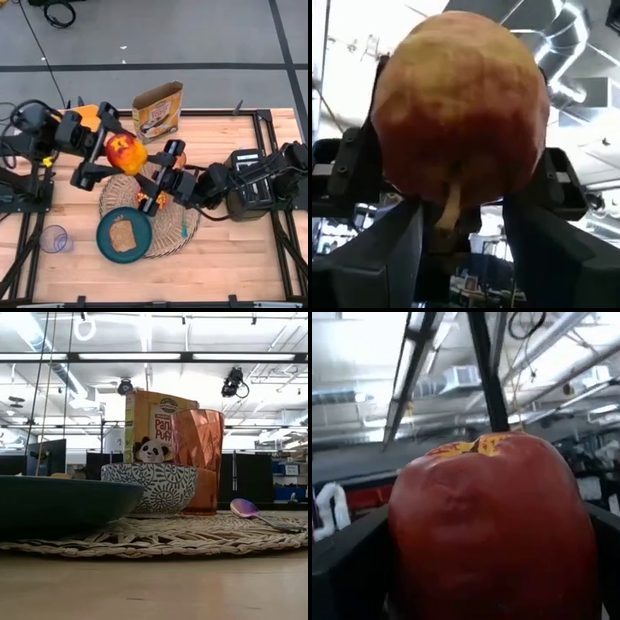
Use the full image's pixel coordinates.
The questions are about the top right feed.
My fingers need to get to the apple near (459,115). Left or right, up or down, forward or back, by how much each? Looks like 0.4 cm left, 3.7 cm up and 1.0 cm back.
